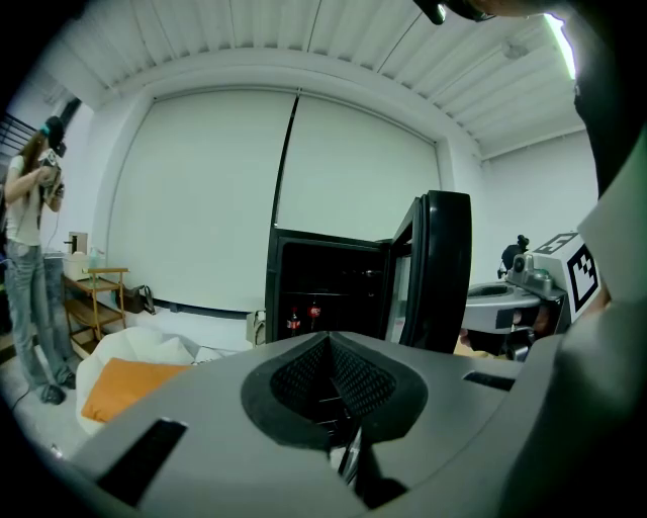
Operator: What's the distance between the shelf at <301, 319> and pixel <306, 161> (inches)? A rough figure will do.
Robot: 47 inches
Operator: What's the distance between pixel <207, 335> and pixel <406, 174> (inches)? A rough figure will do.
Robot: 90 inches
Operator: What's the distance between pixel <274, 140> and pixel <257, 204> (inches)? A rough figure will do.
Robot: 23 inches
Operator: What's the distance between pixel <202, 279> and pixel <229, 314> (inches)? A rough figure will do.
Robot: 13 inches
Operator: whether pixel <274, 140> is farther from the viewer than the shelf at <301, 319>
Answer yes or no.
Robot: yes
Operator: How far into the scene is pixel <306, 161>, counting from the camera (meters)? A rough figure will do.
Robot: 1.16 meters
